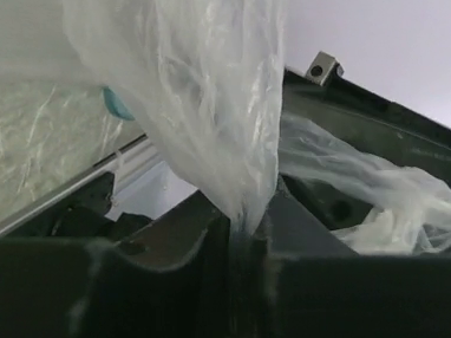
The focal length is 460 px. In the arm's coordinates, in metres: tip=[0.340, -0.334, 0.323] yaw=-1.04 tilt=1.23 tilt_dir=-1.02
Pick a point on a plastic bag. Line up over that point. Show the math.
Plastic bag: pixel (414, 216)
Where the gripper would land: left of the picture
Error right in the picture: about 0.018 m
Error up in the picture: about -0.033 m
Picture right, in the arm's axes = (cos(yaw), sin(yaw)) = (cos(-1.04), sin(-1.04)) = (0.506, -0.862)
Picture up, in the arm's axes = (-sin(yaw), cos(yaw)) = (0.862, 0.506)
Move = error right * picture right + error up * picture up = 0.018 * (0.506, -0.862) + (-0.033) * (0.862, 0.506) = (-0.019, -0.032) m
Target = tip + move = (0.340, -0.334) + (-0.019, -0.032) = (0.321, -0.366) m
Distance to move = sqrt((-0.019)^2 + (-0.032)^2) = 0.037 m
Lined up to begin with (within 0.02 m)? 0.037 >= 0.02, so no
